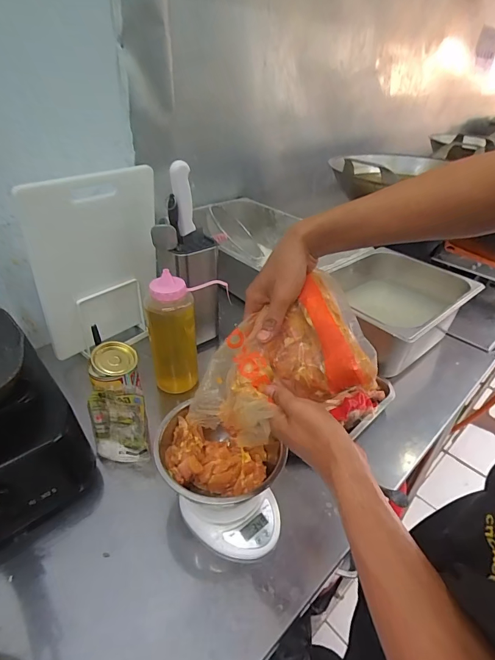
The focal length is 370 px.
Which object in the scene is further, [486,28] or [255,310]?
[486,28]

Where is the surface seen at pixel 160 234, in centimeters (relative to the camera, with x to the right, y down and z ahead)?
(-16.2, -17.6, 68.4)

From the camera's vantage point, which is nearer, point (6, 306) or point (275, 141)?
point (6, 306)

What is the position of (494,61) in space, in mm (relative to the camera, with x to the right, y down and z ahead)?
(1416, -1542, 2122)

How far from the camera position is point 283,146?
1398 mm

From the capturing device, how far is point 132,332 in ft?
2.918

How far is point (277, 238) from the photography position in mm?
1190

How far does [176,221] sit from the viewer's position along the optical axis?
693 mm

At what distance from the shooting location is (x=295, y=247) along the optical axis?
0.428m

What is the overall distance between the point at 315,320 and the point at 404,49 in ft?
5.696

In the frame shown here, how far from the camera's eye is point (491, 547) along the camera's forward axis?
270mm

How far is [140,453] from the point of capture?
1.874 ft

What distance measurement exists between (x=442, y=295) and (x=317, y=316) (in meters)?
0.610

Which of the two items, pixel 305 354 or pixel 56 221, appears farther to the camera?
pixel 56 221

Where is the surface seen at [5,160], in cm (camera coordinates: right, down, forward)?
(-48.8, -34.3, 74.7)

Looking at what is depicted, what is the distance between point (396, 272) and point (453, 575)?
0.783m

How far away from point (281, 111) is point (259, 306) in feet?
3.799

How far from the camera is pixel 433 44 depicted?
171.0cm

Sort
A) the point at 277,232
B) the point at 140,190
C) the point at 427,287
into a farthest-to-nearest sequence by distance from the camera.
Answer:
the point at 277,232 → the point at 427,287 → the point at 140,190

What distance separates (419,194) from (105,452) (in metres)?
0.560

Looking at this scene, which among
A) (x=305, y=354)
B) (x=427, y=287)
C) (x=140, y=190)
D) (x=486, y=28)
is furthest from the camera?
(x=486, y=28)

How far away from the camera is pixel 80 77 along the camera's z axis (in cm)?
74.8

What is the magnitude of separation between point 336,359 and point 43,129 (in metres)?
0.763
